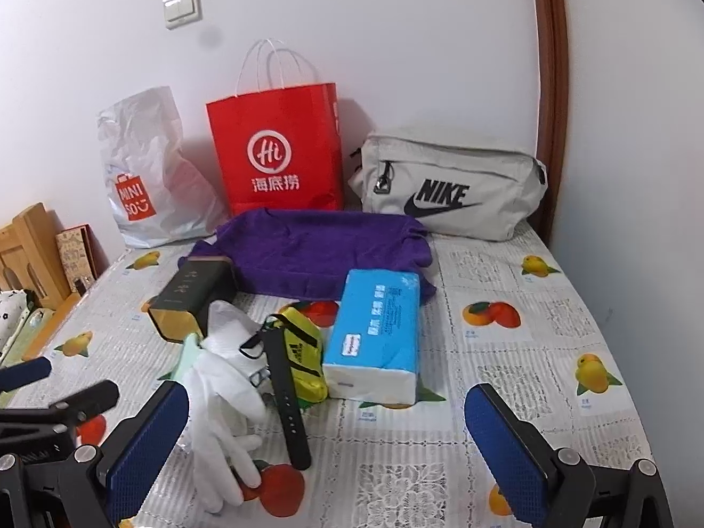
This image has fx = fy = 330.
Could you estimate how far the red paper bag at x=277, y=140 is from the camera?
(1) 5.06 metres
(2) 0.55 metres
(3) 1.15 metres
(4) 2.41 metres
(2) 0.55 metres
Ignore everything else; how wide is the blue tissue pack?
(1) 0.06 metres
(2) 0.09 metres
(2) 0.09 metres
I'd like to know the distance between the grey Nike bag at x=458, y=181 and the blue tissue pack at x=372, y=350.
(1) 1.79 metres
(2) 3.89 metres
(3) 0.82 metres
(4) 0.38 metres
(4) 0.38 metres
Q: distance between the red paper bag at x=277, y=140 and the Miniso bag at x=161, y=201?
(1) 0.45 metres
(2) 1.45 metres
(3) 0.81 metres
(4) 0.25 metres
(4) 0.25 metres
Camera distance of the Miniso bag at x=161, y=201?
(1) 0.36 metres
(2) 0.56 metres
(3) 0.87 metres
(2) 0.56 metres
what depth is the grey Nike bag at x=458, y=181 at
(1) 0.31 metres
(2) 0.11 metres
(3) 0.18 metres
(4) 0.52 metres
(4) 0.52 metres
